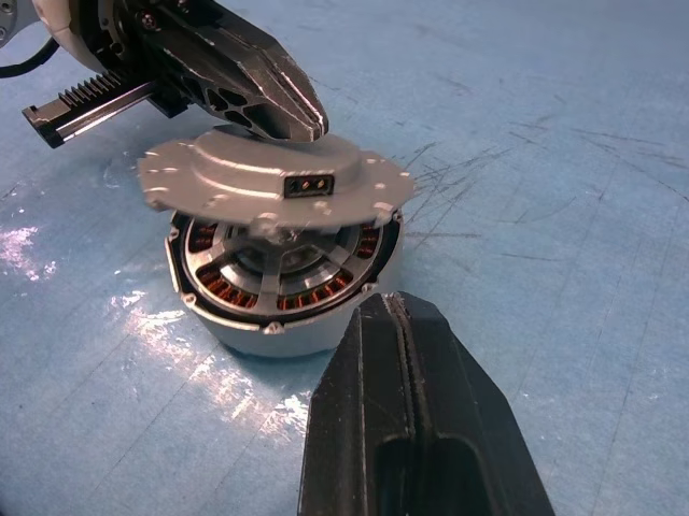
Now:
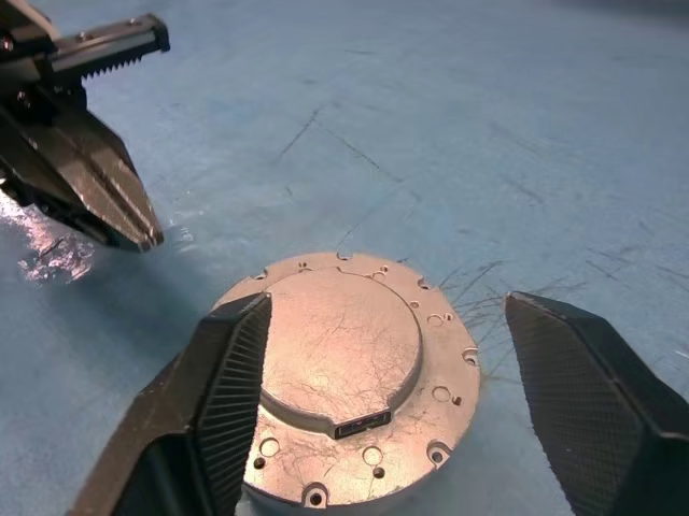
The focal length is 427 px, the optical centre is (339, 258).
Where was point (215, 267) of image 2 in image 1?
hidden
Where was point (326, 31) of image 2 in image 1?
out of view
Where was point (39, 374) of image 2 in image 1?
[25, 294]
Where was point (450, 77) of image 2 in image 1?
out of view
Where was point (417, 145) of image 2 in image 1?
[350, 56]
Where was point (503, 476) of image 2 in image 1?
[445, 303]
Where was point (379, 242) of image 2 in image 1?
hidden
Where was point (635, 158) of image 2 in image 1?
[551, 42]
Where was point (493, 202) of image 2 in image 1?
[424, 96]
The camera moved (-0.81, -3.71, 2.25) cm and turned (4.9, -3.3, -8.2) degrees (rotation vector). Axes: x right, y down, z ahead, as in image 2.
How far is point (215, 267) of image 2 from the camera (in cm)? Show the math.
In image 1: hidden, so can't triangulate
Depth ≈ 22.1 cm
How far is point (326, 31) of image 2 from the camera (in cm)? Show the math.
In image 1: out of view, so can't triangulate
Depth ≈ 41.2 cm
